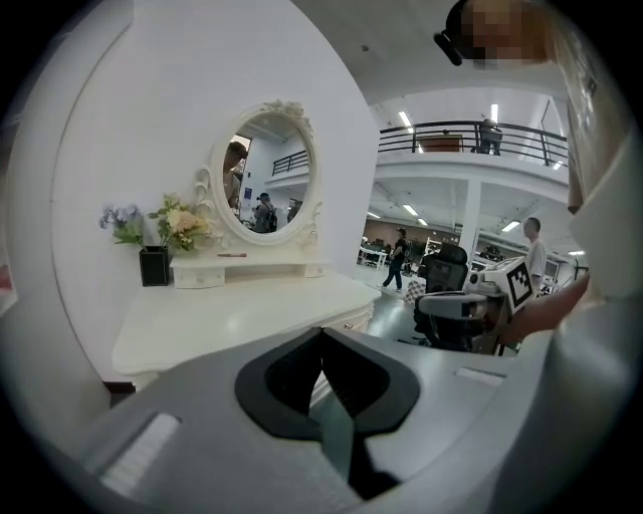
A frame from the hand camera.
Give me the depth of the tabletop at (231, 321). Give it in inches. 14.0 inches
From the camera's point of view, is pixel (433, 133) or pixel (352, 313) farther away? pixel (433, 133)
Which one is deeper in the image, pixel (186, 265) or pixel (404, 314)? pixel (404, 314)
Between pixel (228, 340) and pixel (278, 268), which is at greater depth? pixel (278, 268)
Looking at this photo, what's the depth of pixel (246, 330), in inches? 13.5 inches
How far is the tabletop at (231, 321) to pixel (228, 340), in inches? 2.8 inches
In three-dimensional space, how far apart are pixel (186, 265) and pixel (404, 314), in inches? 104.3 inches
